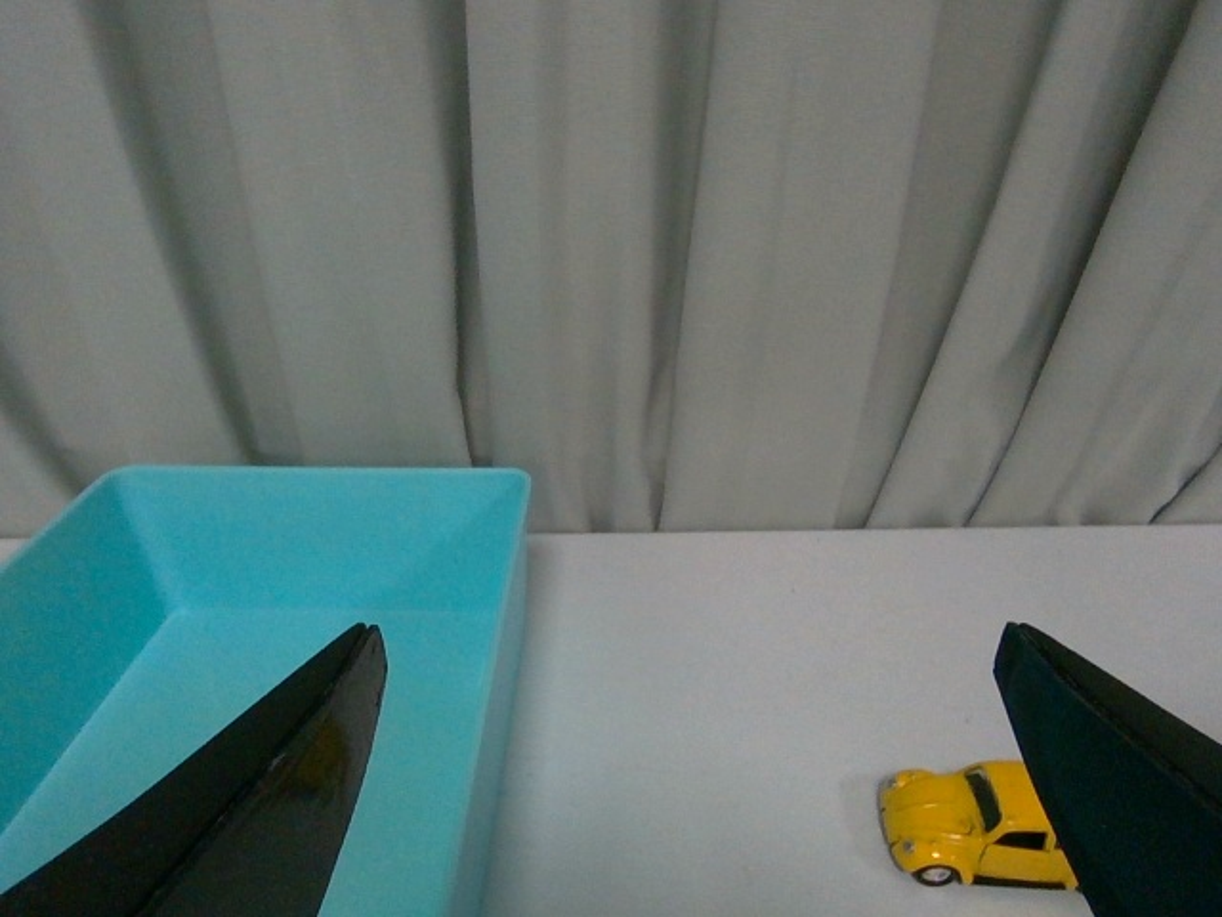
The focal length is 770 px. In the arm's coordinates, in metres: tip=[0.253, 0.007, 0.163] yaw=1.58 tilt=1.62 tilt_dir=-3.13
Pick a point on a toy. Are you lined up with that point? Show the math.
Toy: pixel (969, 826)
Spot straight below the gripper: below the picture
Error right in the picture ≈ 0.147 m
Error up in the picture ≈ 0.133 m
Picture right, in the arm's axes = (cos(yaw), sin(yaw)) = (cos(1.58), sin(1.58)) = (-0.009, 1.000)
Picture up, in the arm's axes = (-sin(yaw), cos(yaw)) = (-1.000, -0.009)
Move = error right · picture right + error up · picture up = 0.147 · (-0.009, 1.000) + 0.133 · (-1.000, -0.009) = (-0.134, 0.146) m
Goal = tip + move = (0.253, 0.007) + (-0.134, 0.146) = (0.119, 0.153) m
Distance to move = √((-0.134)² + 0.146²) = 0.198 m
Lined up (within 0.02 m)? 0.198 ≥ 0.02, so no
